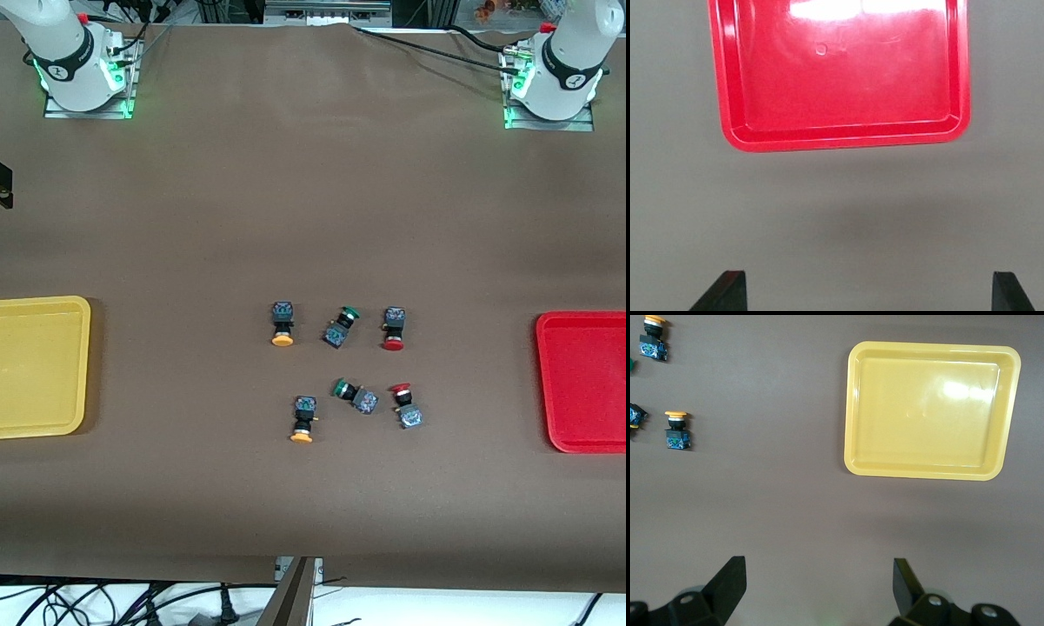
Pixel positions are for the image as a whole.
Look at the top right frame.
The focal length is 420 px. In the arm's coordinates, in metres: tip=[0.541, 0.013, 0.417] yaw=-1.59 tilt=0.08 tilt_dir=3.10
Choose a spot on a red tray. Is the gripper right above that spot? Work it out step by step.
Red tray: pixel (840, 43)
Spot straight below the gripper: (889, 117)
Error right in the image: about -0.065 m
Error up in the image: about 0.103 m
Image right, in the arm's axes = (cos(yaw), sin(yaw)) = (cos(-1.59), sin(-1.59)) = (-0.019, -1.000)
Image up, in the arm's axes = (-sin(yaw), cos(yaw)) = (1.000, -0.019)
Move = error right * image right + error up * image up = -0.065 * (-0.019, -1.000) + 0.103 * (1.000, -0.019) = (0.104, 0.063) m
Goal = tip + move = (0.541, 0.013) + (0.104, 0.063) = (0.645, 0.076) m
Length of the move = sqrt(0.104^2 + 0.063^2) = 0.122 m
Lined up (within 0.02 m)? 0.122 >= 0.02, so no
